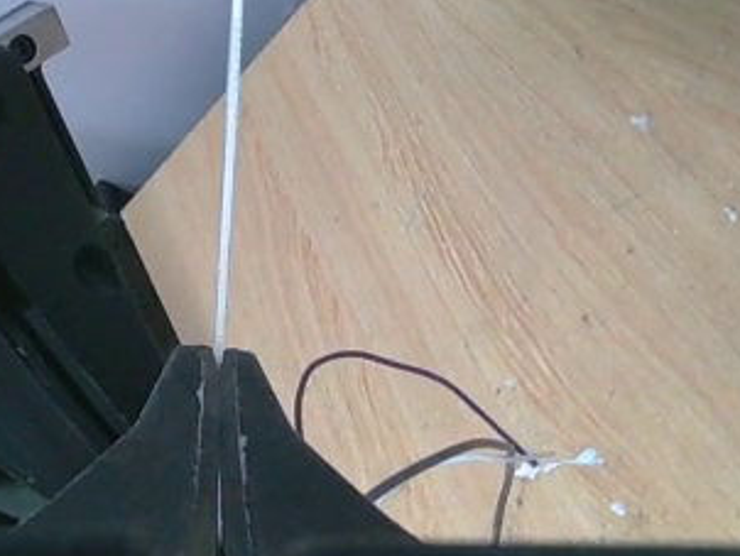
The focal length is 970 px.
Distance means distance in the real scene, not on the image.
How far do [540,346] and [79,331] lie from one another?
305 millimetres

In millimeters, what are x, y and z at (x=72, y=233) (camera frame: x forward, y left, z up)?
(165, 53, 8)

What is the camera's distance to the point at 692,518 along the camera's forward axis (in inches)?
14.48

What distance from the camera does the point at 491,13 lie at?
21.57 inches

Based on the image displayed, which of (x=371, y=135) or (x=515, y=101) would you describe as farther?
(x=371, y=135)

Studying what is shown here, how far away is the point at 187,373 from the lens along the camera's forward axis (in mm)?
126

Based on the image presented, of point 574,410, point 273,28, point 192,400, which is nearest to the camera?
point 192,400

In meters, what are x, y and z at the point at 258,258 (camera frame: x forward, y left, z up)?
(0.611, 0.072, 0.013)

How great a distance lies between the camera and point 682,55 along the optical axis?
449 mm

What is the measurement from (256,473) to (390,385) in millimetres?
403

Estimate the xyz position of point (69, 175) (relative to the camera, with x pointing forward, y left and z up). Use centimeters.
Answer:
(16.5, 5.3, 1.8)

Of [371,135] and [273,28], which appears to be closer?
[371,135]

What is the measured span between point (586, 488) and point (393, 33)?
0.322 meters

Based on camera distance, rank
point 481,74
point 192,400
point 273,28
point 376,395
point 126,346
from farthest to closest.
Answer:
point 273,28, point 481,74, point 376,395, point 126,346, point 192,400

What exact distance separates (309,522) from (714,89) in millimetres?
394

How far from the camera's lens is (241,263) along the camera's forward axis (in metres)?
0.622

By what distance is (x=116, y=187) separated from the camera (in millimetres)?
825

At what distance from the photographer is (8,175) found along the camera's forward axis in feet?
0.519

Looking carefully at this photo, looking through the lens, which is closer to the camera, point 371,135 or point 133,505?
point 133,505

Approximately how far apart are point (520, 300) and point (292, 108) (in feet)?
0.850

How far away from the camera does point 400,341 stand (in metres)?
0.499

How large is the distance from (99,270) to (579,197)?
32.5 cm

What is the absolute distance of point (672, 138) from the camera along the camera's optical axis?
1.429 ft
